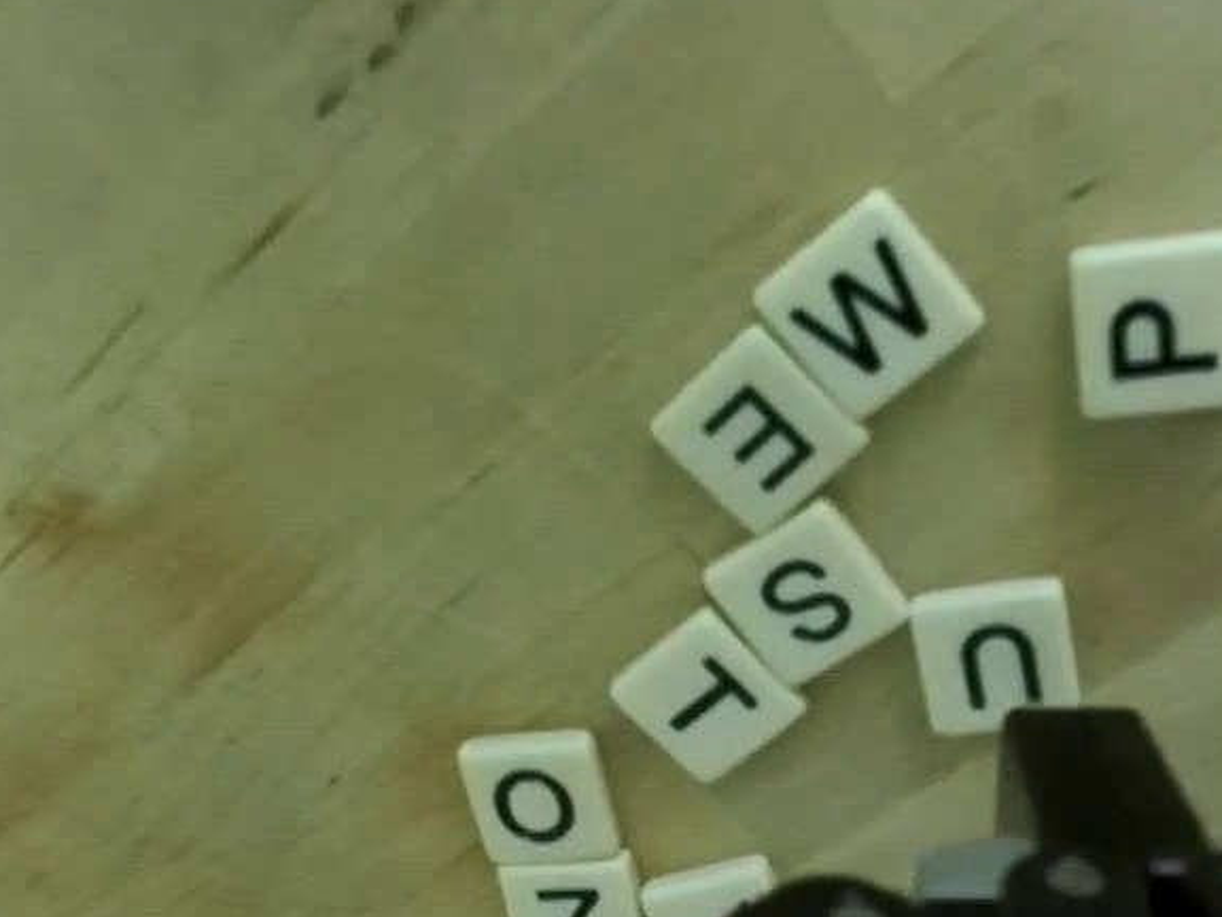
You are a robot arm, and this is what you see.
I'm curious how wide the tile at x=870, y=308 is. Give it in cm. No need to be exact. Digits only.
2
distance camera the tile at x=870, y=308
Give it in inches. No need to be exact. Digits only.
7
